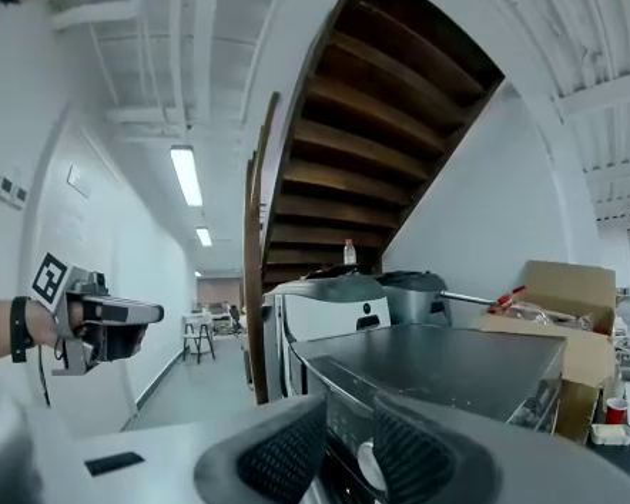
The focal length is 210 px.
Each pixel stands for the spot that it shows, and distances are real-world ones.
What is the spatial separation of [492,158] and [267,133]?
5.330 ft

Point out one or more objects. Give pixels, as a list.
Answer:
- wooden staircase (368, 77)
- white dial (365, 467)

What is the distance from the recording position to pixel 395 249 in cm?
205.7

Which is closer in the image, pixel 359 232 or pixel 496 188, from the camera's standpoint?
pixel 496 188

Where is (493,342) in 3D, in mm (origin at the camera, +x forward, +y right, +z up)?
(389, 441, -215)

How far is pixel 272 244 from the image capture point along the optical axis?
1.868 m

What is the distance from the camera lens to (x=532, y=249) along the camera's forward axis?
0.949 m

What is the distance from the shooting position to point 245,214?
1942 mm

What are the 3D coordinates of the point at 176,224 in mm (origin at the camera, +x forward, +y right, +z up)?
(3587, -2426, 535)

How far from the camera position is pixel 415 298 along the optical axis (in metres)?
1.238

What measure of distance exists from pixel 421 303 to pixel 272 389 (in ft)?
3.446

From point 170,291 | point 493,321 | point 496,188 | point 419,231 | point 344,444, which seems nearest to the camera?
point 344,444

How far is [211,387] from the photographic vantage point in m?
2.167

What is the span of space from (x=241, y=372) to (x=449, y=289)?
111.31 inches

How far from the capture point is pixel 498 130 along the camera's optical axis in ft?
3.728

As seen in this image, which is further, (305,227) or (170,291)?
(170,291)

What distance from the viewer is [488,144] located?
121.2 centimetres

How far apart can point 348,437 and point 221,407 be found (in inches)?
83.86
